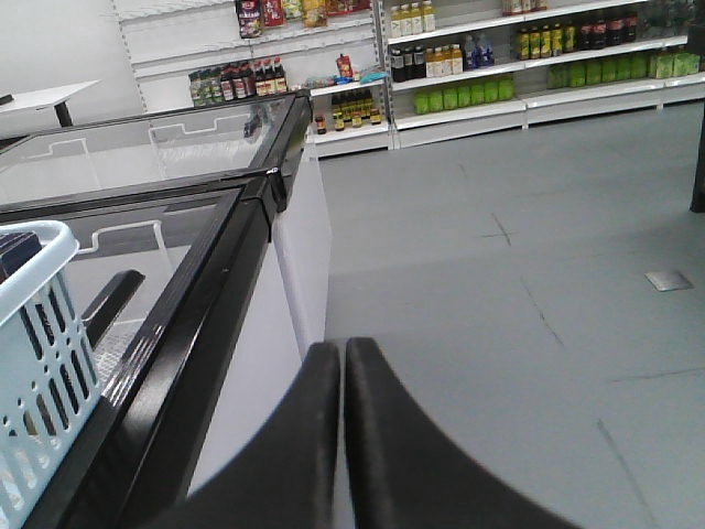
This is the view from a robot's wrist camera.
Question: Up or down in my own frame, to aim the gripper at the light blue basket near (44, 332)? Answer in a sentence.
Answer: Move the gripper down.

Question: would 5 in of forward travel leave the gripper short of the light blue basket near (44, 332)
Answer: yes

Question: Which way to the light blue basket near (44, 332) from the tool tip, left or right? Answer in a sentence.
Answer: The answer is left.

